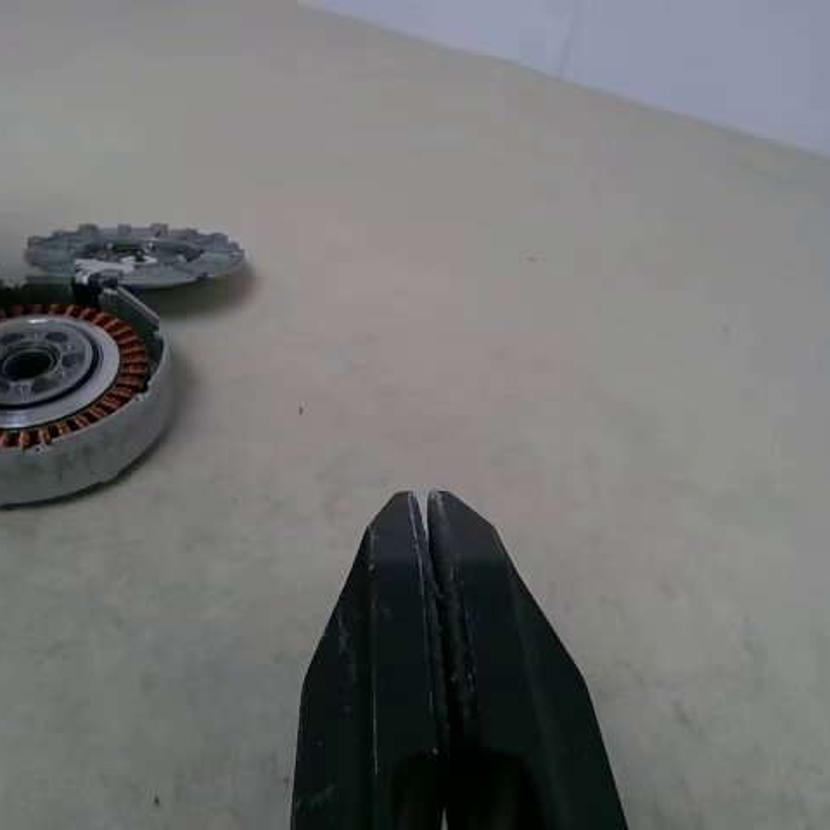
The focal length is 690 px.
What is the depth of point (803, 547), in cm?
19.9
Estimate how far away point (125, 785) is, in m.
0.141
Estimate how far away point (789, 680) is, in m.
0.167
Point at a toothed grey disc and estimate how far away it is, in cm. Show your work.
Location: (139, 256)
Edges: (25, 256), (244, 256)
Size in pixels = 244 - 25 = 219 px
True size ≈ 8.3 cm
Depth = focal length × true size / size in pixels = 690 × 8.3 / 219 = 26.2 cm
